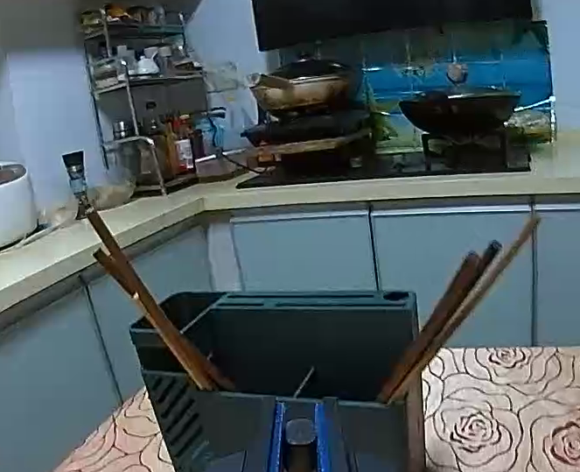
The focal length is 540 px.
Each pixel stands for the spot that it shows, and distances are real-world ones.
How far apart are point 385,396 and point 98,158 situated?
4.683 feet

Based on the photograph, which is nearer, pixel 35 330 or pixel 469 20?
pixel 35 330

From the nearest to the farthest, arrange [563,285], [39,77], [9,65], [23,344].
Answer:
[23,344], [563,285], [9,65], [39,77]

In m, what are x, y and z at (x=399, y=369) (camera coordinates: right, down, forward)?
(0.067, 0.081, 0.318)

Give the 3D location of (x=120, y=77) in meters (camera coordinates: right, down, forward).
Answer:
(-0.498, -0.473, 1.490)

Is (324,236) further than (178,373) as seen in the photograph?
Yes

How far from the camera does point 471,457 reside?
0.415 m

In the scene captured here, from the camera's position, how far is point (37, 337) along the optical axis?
2.880ft

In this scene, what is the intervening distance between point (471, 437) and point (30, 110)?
1347 millimetres

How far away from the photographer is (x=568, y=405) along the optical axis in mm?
458

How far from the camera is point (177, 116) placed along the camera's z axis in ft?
5.645

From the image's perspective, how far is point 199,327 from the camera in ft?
1.303

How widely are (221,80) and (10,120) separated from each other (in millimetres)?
801

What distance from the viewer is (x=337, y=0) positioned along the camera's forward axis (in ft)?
4.991

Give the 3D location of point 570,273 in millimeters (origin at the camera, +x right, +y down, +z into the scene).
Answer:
(609, 72, 1056)

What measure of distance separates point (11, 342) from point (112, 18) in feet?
3.450

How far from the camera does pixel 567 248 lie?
1046mm

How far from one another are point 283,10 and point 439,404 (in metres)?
1.407

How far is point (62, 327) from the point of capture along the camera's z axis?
0.936 meters

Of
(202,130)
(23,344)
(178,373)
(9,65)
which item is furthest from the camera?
(202,130)

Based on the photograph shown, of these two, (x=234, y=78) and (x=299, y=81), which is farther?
(x=234, y=78)

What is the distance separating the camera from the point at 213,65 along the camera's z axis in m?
1.862

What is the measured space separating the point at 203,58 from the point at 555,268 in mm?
1388
